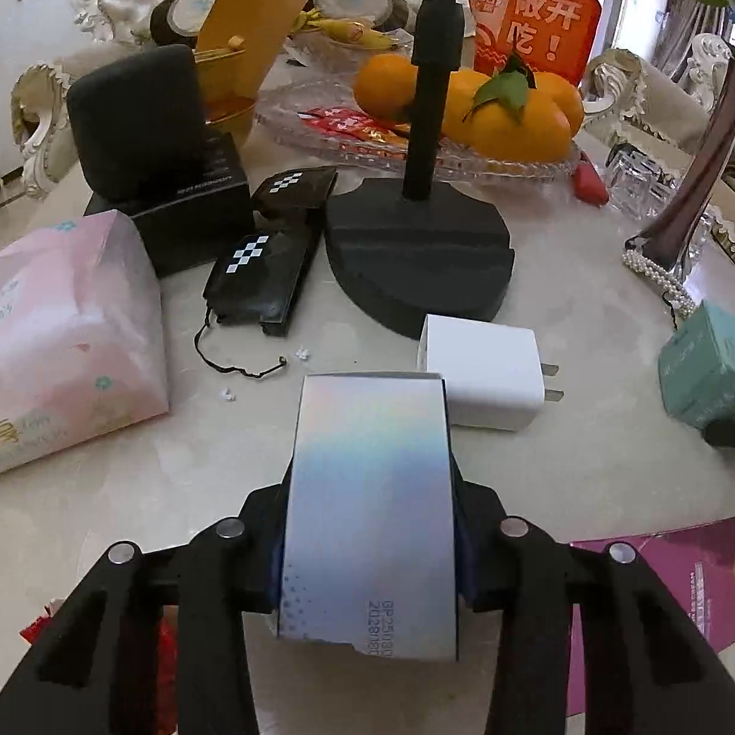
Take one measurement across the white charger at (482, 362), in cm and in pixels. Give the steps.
Physical size ≈ 4.0 cm
Endpoints: (473, 428), (489, 322)
Size in pixels = √((489 − 473)² + (428 − 322)²) = 107 px
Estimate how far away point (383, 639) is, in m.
0.06
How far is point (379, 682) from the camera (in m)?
0.09
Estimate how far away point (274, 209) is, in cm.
18.8
